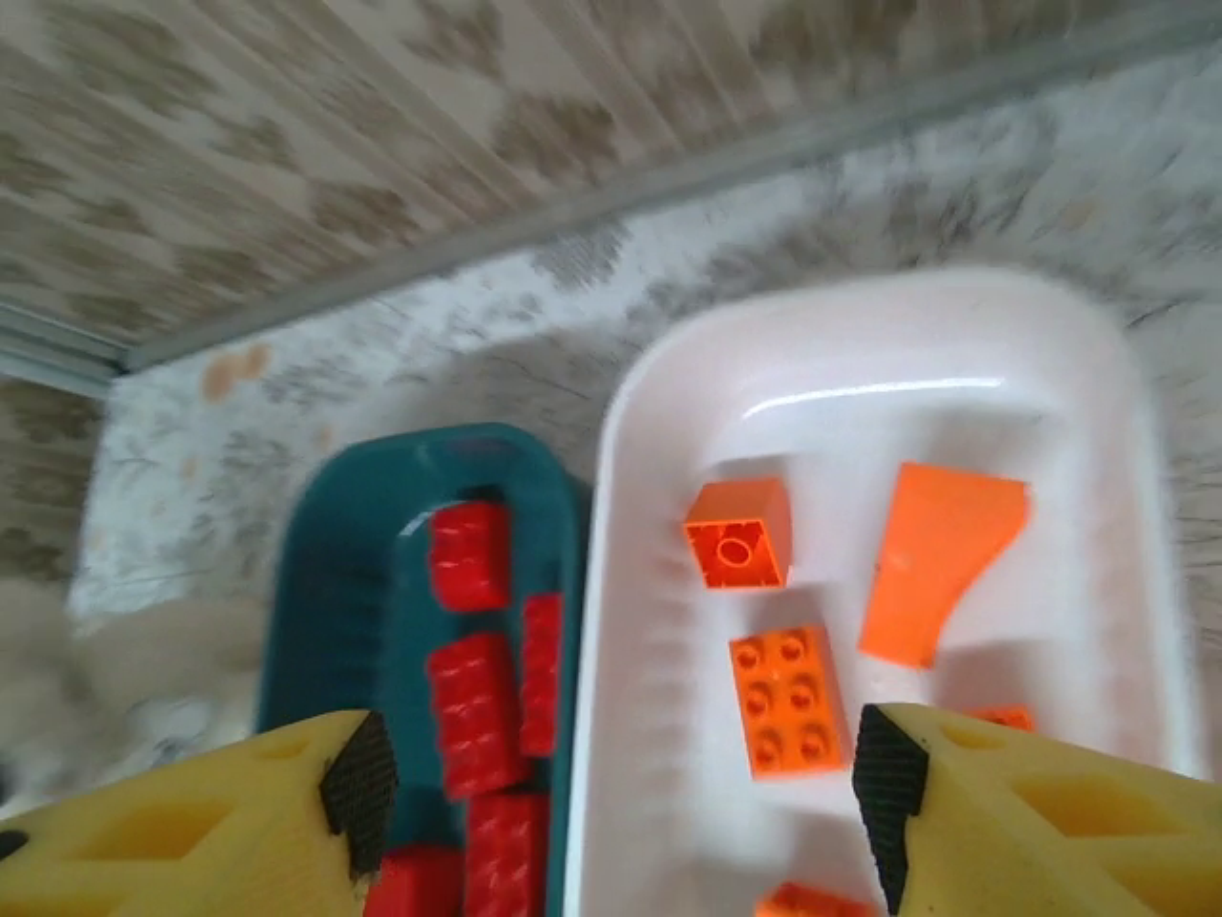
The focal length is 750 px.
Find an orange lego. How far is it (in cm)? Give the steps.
Position in the image: (736, 524)
Endpoints: (737, 480), (737, 587)
Size in pixels = 587 - 480 = 107 px
Physical size ≈ 4.1 cm
Depth = focal length · physical size / size in pixels = 750 · 4.1 / 107 = 28.7 cm
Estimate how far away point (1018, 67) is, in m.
0.295
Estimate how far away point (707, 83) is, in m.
0.339
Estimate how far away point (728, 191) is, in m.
0.345
